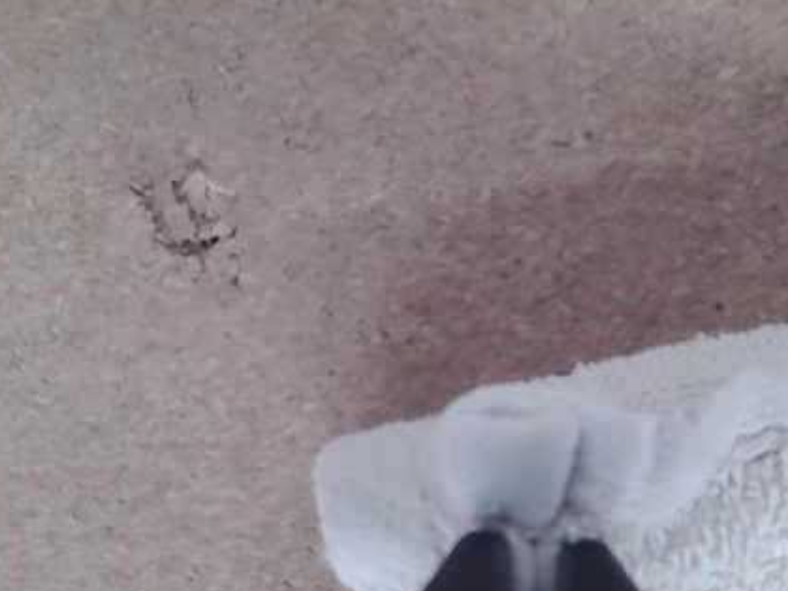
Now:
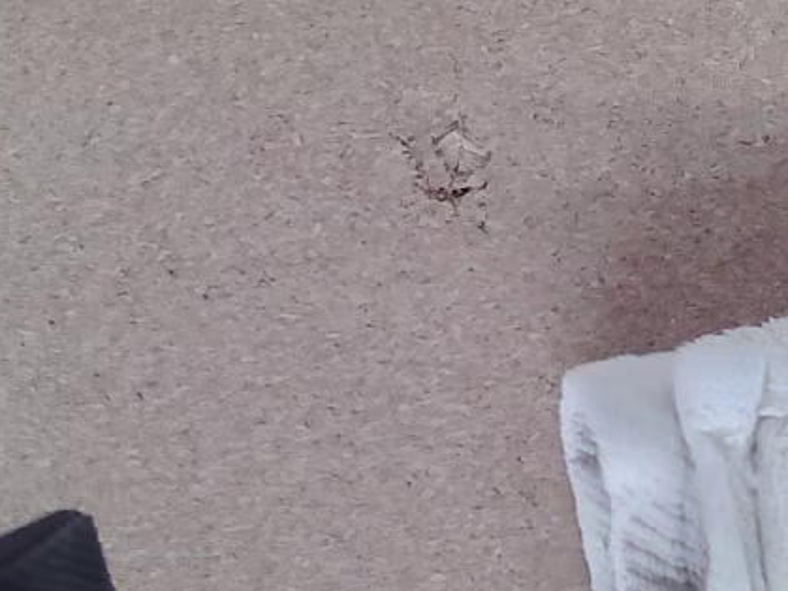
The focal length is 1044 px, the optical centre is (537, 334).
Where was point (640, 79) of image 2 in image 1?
[414, 81]
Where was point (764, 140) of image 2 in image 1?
[585, 137]
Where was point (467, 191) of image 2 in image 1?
[215, 240]
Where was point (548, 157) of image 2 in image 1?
[305, 190]
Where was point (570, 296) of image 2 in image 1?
[348, 356]
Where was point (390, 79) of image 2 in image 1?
[118, 121]
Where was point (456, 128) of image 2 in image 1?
[198, 168]
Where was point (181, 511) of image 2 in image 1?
out of view
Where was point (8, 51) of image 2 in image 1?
out of view
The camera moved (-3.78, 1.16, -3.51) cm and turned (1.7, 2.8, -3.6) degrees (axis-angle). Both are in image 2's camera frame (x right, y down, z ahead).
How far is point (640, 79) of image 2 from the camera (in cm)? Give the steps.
Same point in image 1: (414, 81)
Lens distortion: too large to triangulate
Depth: about 16.8 cm
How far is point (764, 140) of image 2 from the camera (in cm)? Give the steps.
Same point in image 1: (585, 137)
Lens distortion: too large to triangulate
Depth: about 17.2 cm
